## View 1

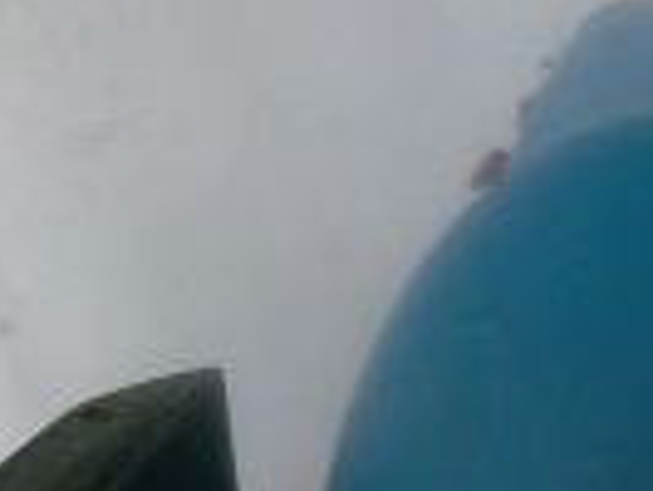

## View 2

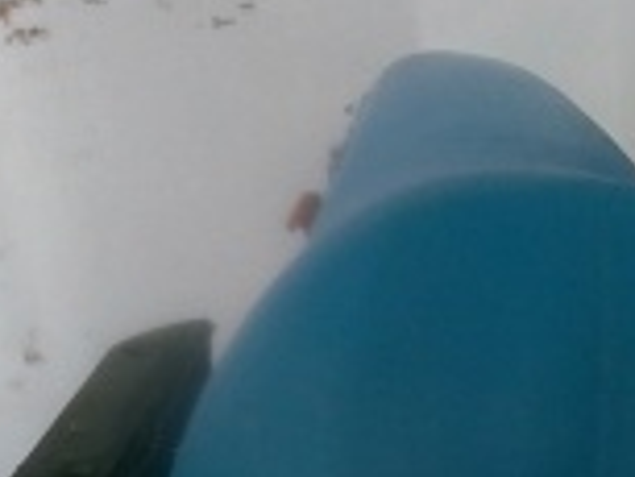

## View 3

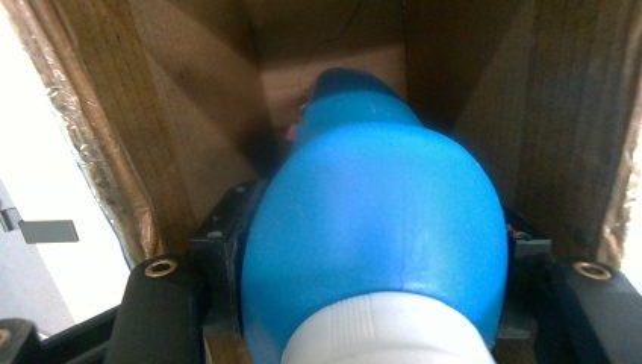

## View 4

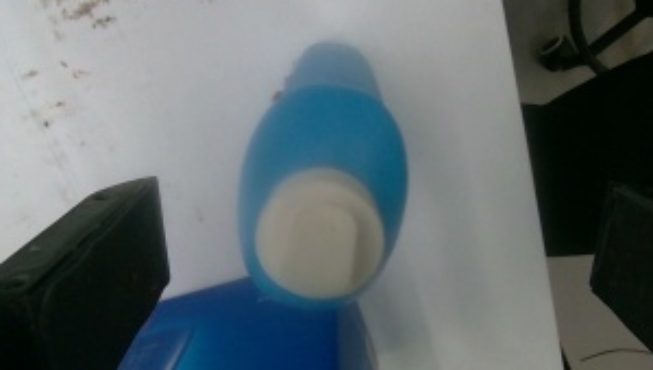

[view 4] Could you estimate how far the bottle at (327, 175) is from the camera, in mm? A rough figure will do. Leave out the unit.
119
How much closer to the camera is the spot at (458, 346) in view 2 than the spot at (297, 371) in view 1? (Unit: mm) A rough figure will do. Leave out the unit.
184
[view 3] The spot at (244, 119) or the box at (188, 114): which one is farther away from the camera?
spot at (244, 119)
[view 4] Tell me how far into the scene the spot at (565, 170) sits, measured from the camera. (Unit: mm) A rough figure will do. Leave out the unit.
405
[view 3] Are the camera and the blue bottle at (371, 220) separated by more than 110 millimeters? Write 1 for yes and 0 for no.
0
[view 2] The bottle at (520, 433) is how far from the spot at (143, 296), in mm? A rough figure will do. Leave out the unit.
289
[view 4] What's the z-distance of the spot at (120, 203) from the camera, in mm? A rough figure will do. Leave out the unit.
83
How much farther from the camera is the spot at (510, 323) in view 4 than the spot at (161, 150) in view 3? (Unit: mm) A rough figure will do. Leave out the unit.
278
